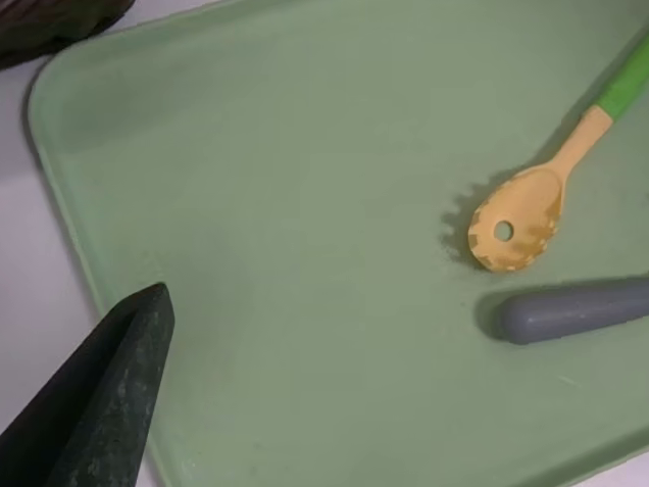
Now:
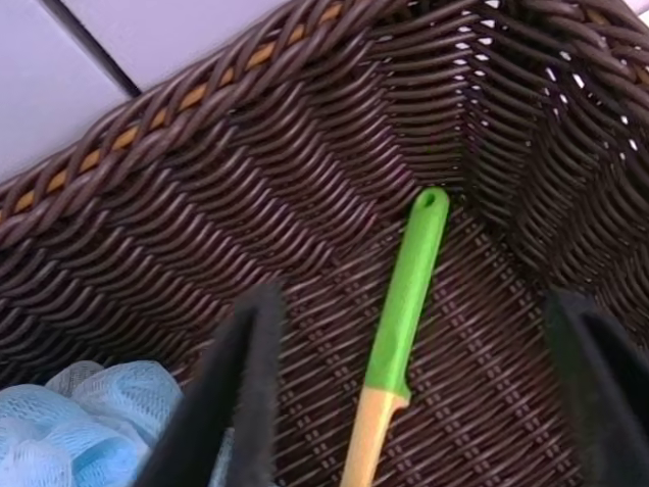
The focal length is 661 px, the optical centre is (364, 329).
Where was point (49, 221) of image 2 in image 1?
out of view
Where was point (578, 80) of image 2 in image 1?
out of view
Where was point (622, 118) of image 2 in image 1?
out of view
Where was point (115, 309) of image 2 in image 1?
out of view
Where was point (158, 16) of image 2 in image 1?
out of view
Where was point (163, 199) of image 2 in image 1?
out of view
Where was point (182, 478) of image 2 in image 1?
on the gripper
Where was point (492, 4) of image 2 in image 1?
out of view
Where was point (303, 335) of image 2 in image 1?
out of view
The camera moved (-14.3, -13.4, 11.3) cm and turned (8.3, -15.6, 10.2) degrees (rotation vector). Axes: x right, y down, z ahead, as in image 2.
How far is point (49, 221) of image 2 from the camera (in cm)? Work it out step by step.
In image 1: out of view, so can't triangulate
Estimated depth ~ 17.0 cm
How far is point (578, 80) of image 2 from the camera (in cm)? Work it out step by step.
In image 1: out of view, so can't triangulate
Estimated depth ~ 16.5 cm
